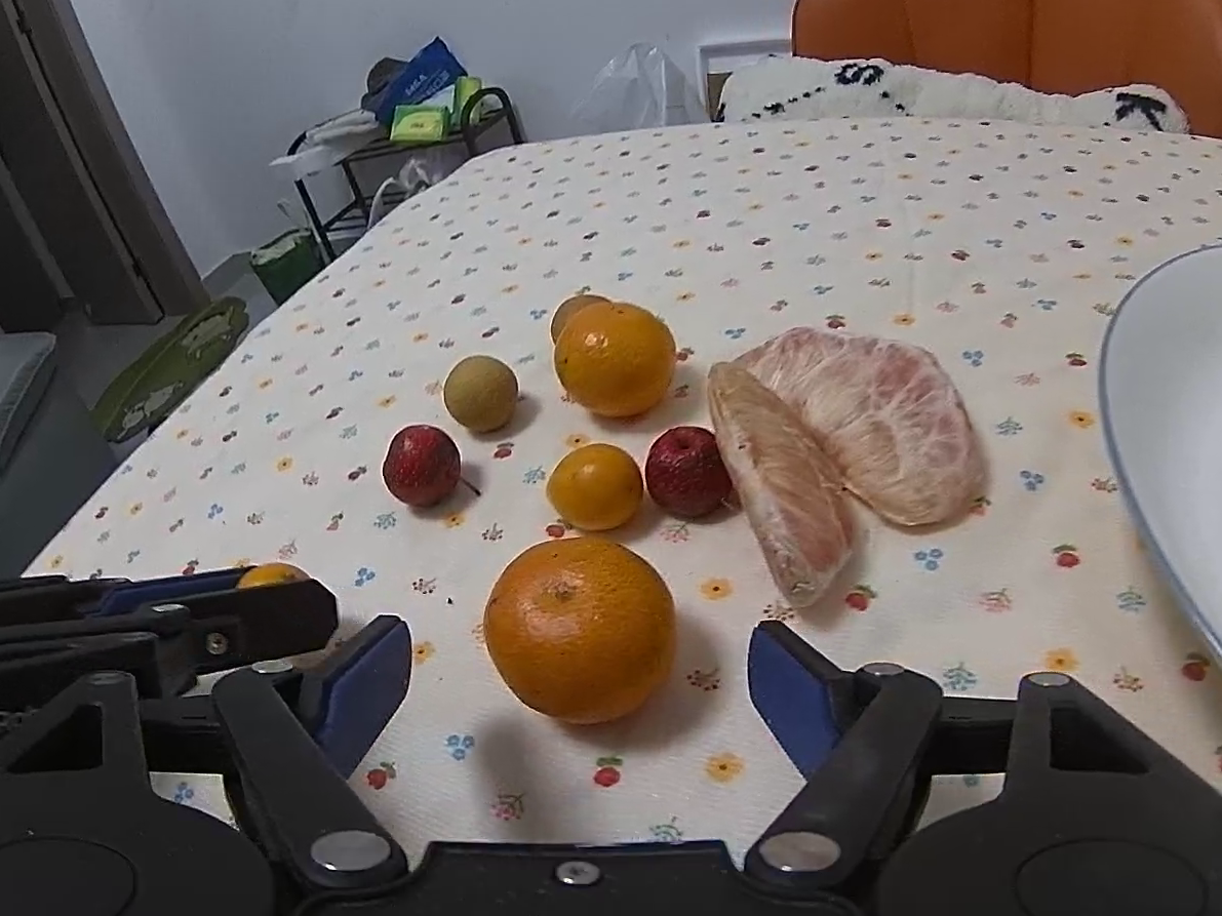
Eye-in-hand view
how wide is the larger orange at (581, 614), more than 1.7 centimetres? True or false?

true

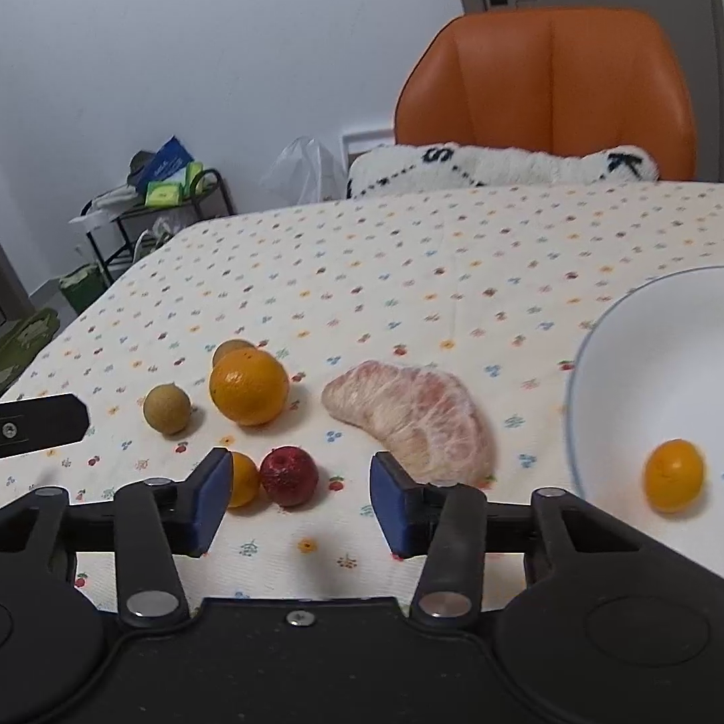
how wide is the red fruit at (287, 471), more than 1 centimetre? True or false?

true

